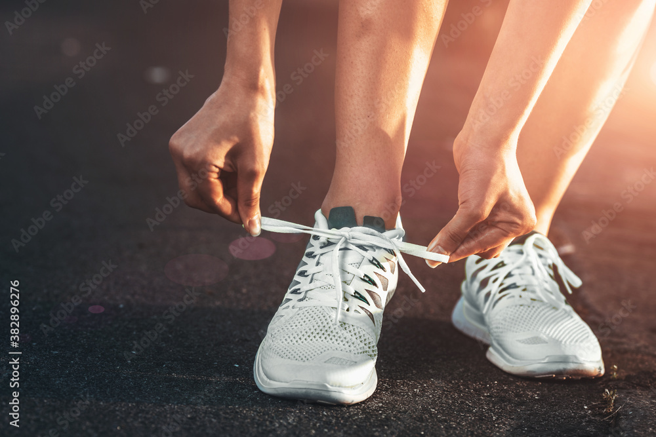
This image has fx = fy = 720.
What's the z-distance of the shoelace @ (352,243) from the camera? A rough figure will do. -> 0.62 metres
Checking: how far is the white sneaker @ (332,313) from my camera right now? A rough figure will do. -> 0.60 metres
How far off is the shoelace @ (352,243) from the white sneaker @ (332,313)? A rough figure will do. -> 0.06 metres
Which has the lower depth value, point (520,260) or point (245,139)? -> point (245,139)
